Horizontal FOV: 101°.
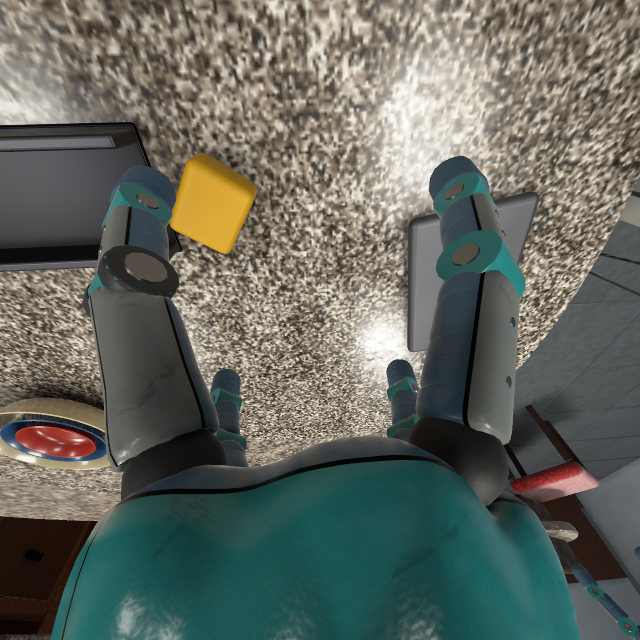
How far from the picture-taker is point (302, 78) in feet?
0.72

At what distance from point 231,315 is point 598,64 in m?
0.45

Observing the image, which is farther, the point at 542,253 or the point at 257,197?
the point at 542,253

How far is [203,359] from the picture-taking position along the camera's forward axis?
42.4cm

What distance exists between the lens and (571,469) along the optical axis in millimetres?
1766

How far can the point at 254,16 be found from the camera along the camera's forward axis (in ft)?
0.64

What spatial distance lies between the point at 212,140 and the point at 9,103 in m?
0.16

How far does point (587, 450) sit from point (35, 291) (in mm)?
4379

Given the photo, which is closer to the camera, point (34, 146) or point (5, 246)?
point (34, 146)

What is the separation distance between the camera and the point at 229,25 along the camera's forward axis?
197 mm

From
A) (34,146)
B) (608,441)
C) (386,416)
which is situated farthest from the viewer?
(608,441)

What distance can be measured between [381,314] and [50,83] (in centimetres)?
39.9

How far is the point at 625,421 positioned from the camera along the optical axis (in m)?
2.46

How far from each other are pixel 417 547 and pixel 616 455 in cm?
477.6

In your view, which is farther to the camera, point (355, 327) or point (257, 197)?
point (355, 327)

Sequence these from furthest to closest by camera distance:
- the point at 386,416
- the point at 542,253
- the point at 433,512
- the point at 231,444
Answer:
1. the point at 386,416
2. the point at 542,253
3. the point at 231,444
4. the point at 433,512

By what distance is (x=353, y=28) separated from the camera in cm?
20.2

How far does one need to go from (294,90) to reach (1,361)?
1.823 ft

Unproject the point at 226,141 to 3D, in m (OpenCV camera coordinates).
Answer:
(-0.086, -0.165, 0.242)

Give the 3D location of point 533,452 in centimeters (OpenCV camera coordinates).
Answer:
(226.8, 140.7, 278.9)

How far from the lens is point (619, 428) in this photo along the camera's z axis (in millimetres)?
2550

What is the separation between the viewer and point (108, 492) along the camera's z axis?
744 mm

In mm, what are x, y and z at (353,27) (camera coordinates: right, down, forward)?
(26, -225, 202)
